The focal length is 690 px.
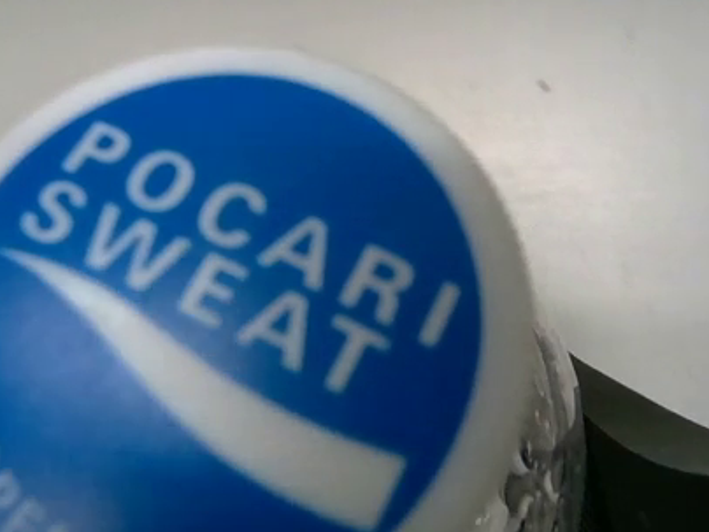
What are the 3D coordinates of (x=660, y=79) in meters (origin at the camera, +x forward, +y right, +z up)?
(0.488, 0.224, 0.136)

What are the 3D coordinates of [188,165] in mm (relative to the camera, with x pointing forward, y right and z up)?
(66, -16, 10)

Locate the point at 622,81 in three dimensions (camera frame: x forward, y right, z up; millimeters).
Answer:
(497, 199, 137)

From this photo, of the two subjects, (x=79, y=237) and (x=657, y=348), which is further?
(x=657, y=348)

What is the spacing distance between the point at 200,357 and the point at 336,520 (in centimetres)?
1.7

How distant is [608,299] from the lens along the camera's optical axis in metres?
0.484

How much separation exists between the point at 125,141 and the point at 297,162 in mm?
17

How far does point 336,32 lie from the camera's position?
57.3 cm

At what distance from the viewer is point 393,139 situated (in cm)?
6.8

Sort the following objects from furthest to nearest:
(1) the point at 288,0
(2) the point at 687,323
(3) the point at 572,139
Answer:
(1) the point at 288,0
(3) the point at 572,139
(2) the point at 687,323

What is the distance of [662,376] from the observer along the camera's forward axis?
0.468m

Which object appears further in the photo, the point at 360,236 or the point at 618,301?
the point at 618,301

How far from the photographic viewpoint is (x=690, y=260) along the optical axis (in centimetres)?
47.0

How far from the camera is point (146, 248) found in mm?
63

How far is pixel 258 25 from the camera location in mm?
597

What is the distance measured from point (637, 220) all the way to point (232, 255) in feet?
1.554

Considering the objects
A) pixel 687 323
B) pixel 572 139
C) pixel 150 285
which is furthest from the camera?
pixel 572 139

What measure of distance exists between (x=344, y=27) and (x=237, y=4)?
0.107m

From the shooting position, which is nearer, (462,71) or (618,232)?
(618,232)

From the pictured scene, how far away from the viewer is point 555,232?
50.0 centimetres

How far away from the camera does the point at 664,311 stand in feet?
1.548

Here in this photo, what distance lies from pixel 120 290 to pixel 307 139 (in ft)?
0.074
